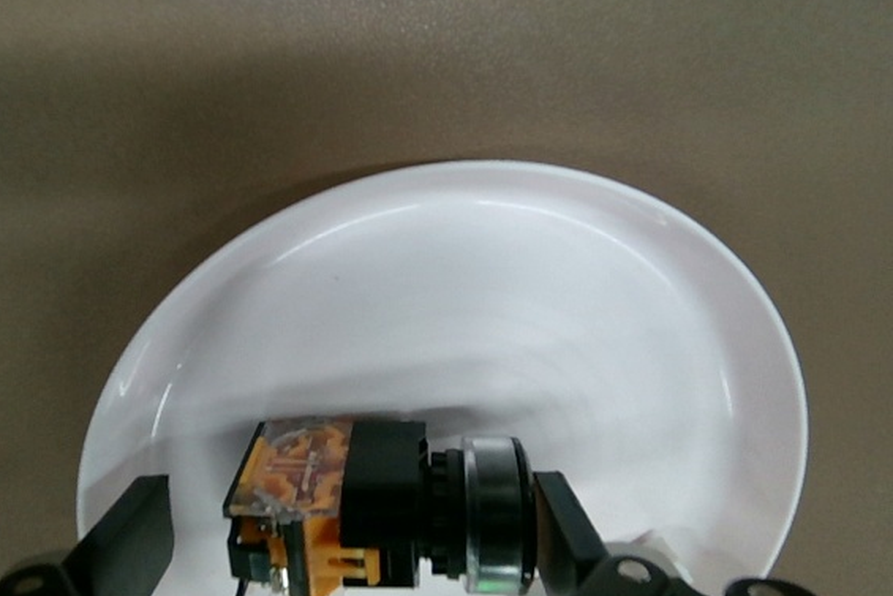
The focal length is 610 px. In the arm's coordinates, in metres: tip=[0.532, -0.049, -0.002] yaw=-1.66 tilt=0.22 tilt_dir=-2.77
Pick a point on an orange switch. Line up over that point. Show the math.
Orange switch: at (357, 514)
Spot straight below the gripper: (350, 484)
Gap right in the image ≈ 0.001 m
Gap up in the image ≈ 0.016 m (measured parallel to the ground, though from here the point appears below the landing spot)
Image right, in the arm's axes = (cos(yaw), sin(yaw)) = (cos(-1.66), sin(-1.66)) = (-0.089, -0.996)
Image up, in the arm's axes = (-sin(yaw), cos(yaw)) = (0.996, -0.089)
Move = gap right × image right + gap up × image up = 0.001 × (-0.089, -0.996) + 0.016 × (0.996, -0.089) = (0.016, -0.002) m
Target = tip + move = (0.532, -0.049) + (0.016, -0.002) = (0.548, -0.051) m
Length of the move = √(0.016² + (-0.002)²) = 0.016 m
Lined up before moving (within 0.02 m)? 0.016 < 0.02, so yes
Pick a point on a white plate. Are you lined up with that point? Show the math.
White plate: at (514, 244)
Spot straight below the gripper: (350, 484)
Gap right in the image ≈ 0.041 m
Gap up in the image ≈ 0.066 m
Image right, in the arm's axes = (cos(yaw), sin(yaw)) = (cos(-1.66), sin(-1.66)) = (-0.089, -0.996)
Image up, in the arm's axes = (-sin(yaw), cos(yaw)) = (0.996, -0.089)
Move = gap right × image right + gap up × image up = 0.041 × (-0.089, -0.996) + 0.066 × (0.996, -0.089) = (0.062, -0.047) m
Target = tip + move = (0.532, -0.049) + (0.062, -0.047) = (0.594, -0.096) m
Length of the move = √(0.062² + (-0.047)²) = 0.078 m
Lined up (within 0.02 m)? 0.078 ≥ 0.02, so no
